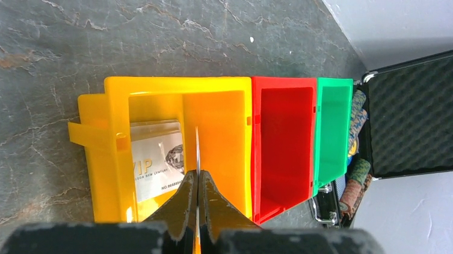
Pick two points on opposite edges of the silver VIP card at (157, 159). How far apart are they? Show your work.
Physical span ≈ 6.6 cm
Opposite edges: (154, 121), (161, 194)
Apparent span = sqrt((161 - 154)^2 + (194 - 121)^2) = 73 px
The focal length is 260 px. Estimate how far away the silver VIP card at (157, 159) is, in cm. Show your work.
Depth = focal length * physical span / apparent span = 260 * 6.6 / 73 = 23.5 cm
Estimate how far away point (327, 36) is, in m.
0.474
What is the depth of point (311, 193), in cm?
31.2
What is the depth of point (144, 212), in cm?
23.5
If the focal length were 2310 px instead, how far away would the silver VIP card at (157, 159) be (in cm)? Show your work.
Depth = focal length * physical span / apparent span = 2310 * 6.6 / 73 = 208.8 cm
